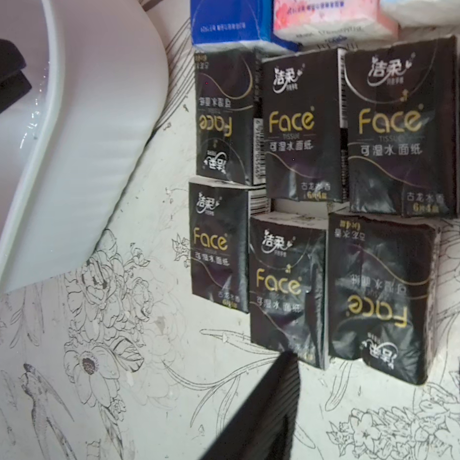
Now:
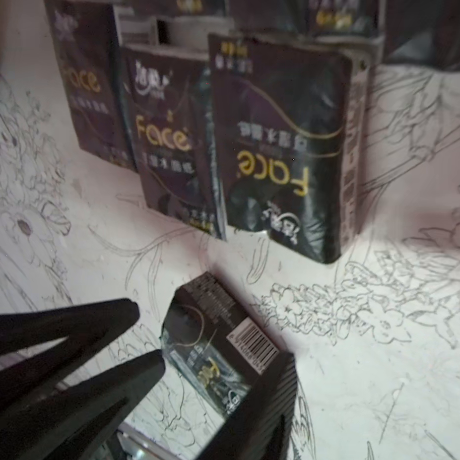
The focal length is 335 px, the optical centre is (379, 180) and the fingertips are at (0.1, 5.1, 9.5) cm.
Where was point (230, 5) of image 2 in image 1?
[347, 196]
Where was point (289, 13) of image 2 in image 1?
[392, 203]
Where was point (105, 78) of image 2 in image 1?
[233, 240]
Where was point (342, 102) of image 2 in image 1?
[430, 258]
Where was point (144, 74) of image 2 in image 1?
[271, 239]
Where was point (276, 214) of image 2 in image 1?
[375, 343]
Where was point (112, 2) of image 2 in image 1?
[248, 189]
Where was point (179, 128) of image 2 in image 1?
[295, 277]
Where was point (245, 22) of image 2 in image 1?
[358, 207]
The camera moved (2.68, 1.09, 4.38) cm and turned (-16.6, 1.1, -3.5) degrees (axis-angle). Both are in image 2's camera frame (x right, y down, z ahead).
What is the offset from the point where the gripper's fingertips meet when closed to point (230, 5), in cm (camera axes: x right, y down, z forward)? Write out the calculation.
Same point in image 1: (347, 196)
Lens distortion: small
Without the rotation = (347, 196) rotated by (16.6, -1.1, 3.5) degrees = (342, 95)
Shift in x = 342 - 230 = 112 px
Pixels from centre = 342 - 379 = -37 px
Depth = (focal length * move right - pixels from centre * move ahead) / shift = (335 * 2.68 - (-37) * 4.38) / 112 = (897.8 - (-162.06)) / 112 = 1059.86 / 112 = 9.5 cm
Right of the camera ≈ -4.2 cm
Down from the camera ≈ -4.6 cm
Offset = (right, down, depth) - fingertips = (-4.2, -4.6, 9.5) - (0.1, 5.1, 9.5) = (-4.3, -9.7, 0.0) cm
Would closing now pinch that exact spot? no
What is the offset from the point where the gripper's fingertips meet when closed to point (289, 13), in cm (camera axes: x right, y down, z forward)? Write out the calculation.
Same point in image 1: (392, 203)
Lens distortion: small
Without the rotation = (392, 203) rotated by (16.6, -1.1, 3.5) degrees = (387, 105)
Shift in x = 387 - 289 = 98 px
Pixels from centre = 387 - 379 = 8 px
Depth = (focal length * move right - pixels from centre * move ahead) / shift = (335 * 2.68 - 8 * 4.38) / 98 = (897.8 - 35.04) / 98 = 862.76 / 98 = 8.8 cm
Right of the camera ≈ -2.4 cm
Down from the camera ≈ -4.1 cm
Offset = (right, down, depth) - fingertips = (-2.4, -4.1, 8.8) - (0.1, 5.1, 9.5) = (-2.5, -9.2, -0.7) cm
Would closing now pinch that exact spot? no
